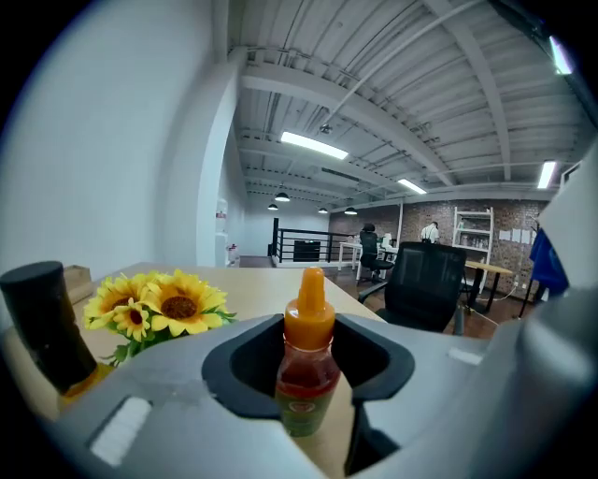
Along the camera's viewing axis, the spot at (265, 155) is 11.3 ft out.
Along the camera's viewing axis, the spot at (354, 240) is 10.6 ft out.
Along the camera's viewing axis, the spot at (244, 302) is 1.2 ft out.
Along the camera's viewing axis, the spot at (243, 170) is 13.8 ft out.
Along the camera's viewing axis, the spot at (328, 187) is 15.7 ft out.
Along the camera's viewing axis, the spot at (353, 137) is 7.8 ft out.
